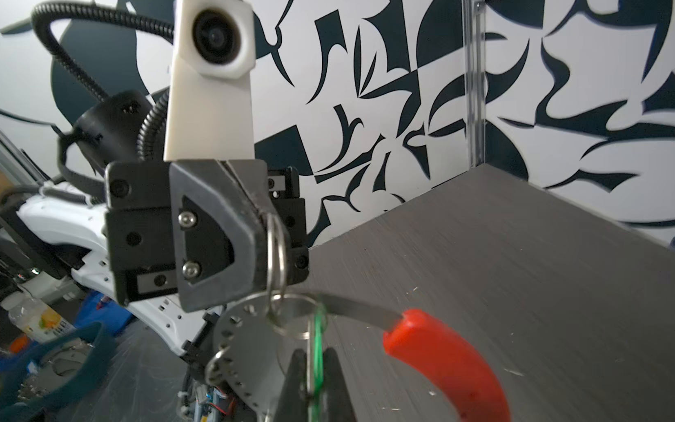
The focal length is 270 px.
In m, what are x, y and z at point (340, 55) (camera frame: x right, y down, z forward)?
(0.003, -0.331, 0.618)

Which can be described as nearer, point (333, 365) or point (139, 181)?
point (333, 365)

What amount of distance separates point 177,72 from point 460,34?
30.08 inches

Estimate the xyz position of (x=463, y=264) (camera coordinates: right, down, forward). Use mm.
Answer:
(247, 99, 575)

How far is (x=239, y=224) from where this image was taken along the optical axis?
80 millimetres

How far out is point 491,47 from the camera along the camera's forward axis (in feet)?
2.232

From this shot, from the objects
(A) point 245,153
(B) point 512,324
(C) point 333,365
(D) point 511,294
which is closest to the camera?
(C) point 333,365

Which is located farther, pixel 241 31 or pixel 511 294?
pixel 511 294

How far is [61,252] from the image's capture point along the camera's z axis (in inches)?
13.33

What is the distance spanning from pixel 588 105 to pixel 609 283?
11.83 inches

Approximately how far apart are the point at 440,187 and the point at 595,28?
398mm

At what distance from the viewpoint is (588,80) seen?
535 mm

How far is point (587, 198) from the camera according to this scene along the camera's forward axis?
621 mm

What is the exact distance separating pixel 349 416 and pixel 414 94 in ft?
2.487

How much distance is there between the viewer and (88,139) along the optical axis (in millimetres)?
163

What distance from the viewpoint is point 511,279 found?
0.525 meters

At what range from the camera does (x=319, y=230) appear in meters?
0.812
